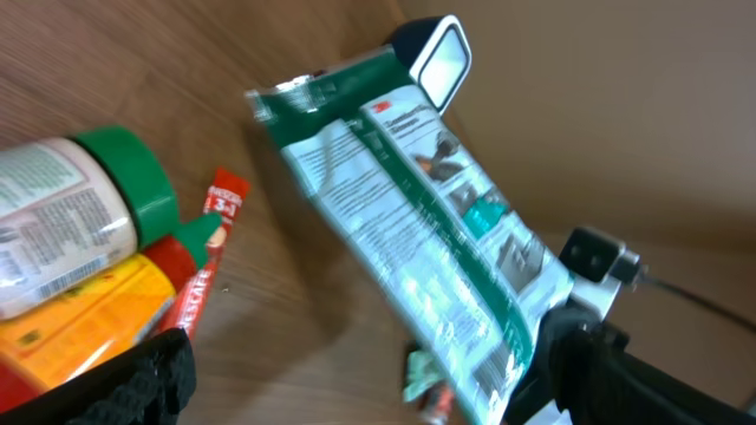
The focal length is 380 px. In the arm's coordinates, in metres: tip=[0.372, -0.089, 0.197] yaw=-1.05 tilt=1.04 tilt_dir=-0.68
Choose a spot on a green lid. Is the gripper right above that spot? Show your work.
Green lid: pixel (111, 143)
Spot straight below the gripper: (99, 259)
Gap right in the picture: about 0.012 m
Gap up in the picture: about 0.054 m
Picture right, in the arm's axes = (cos(yaw), sin(yaw)) = (cos(-1.05), sin(-1.05)) = (0.498, -0.867)
Picture up, in the arm's axes = (-sin(yaw), cos(yaw)) = (0.867, 0.498)
Move = gap right * picture right + gap up * picture up = 0.012 * (0.498, -0.867) + 0.054 * (0.867, 0.498) = (0.053, 0.016) m
New position = tip + move = (0.372, -0.089) + (0.053, 0.016) = (0.425, -0.073) m
Length of the move = sqrt(0.053^2 + 0.016^2) = 0.055 m
Lined up (within 0.02 m)? 0.055 >= 0.02, so no
